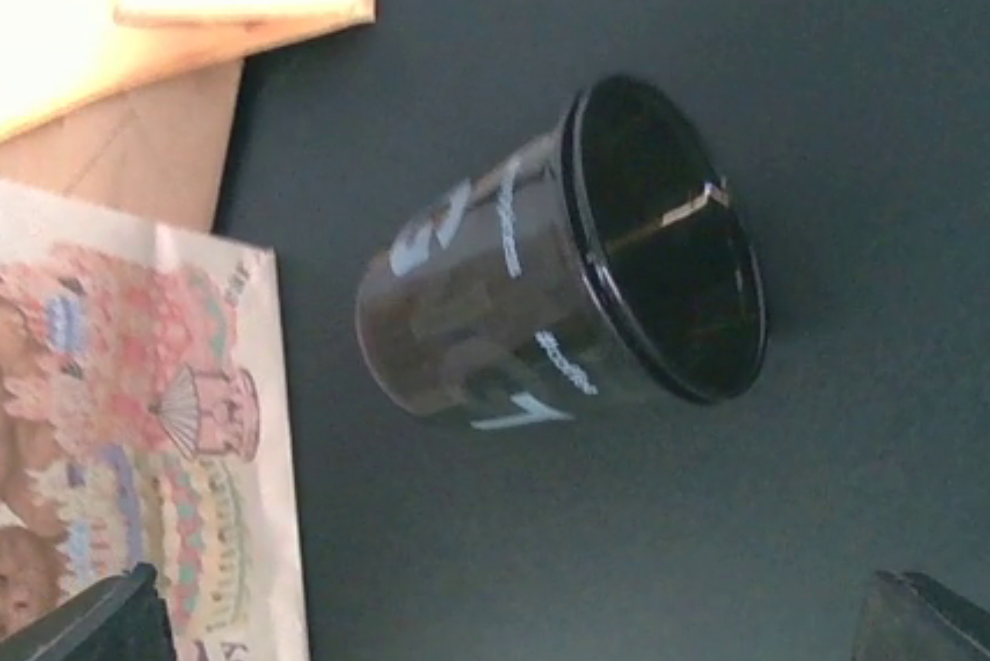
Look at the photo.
### Given that the black cup won't move, must the paper bag located at column 19, row 388 go left or right to reach it?
right

### Ignoring horizontal offset, is the black cup down or up from the paper bag located at column 19, row 388 in the frame?
up

